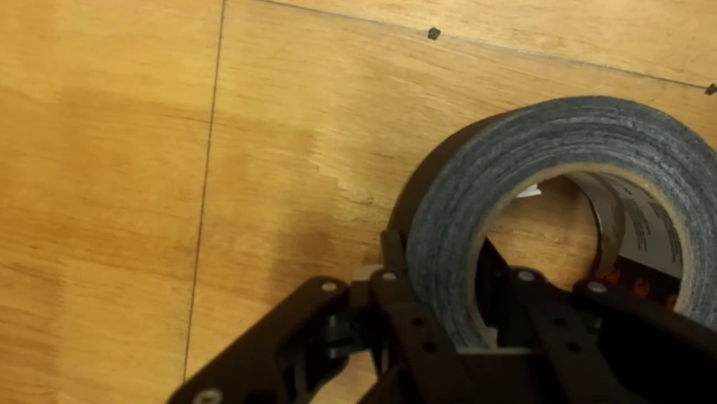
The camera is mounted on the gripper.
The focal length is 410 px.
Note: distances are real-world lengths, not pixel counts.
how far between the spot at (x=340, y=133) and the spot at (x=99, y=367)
189 mm
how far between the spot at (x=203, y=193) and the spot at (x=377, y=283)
123 mm
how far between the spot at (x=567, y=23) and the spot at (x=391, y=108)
85 mm
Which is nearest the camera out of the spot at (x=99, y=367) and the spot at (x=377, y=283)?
The spot at (x=377, y=283)
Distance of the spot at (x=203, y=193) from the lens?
208 mm
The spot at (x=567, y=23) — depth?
182 mm
